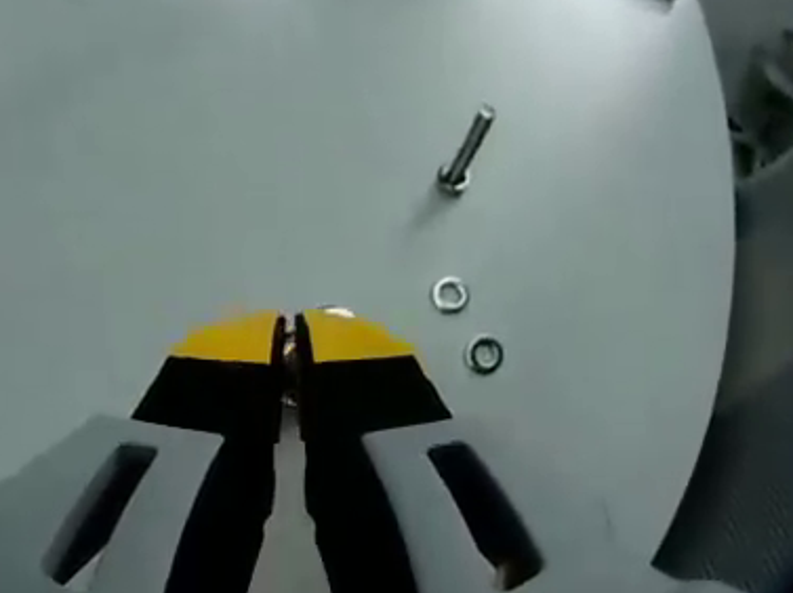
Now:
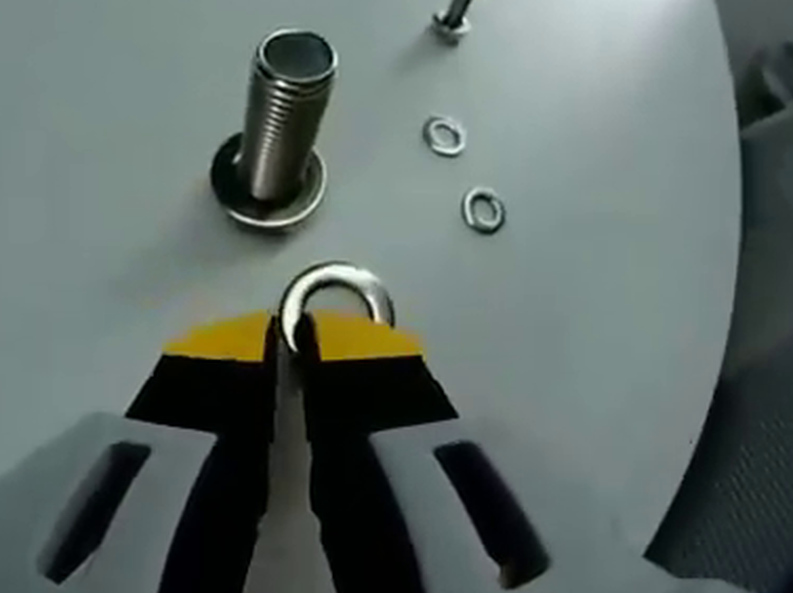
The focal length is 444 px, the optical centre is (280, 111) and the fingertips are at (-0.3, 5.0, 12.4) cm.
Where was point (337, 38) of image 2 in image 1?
[350, 193]
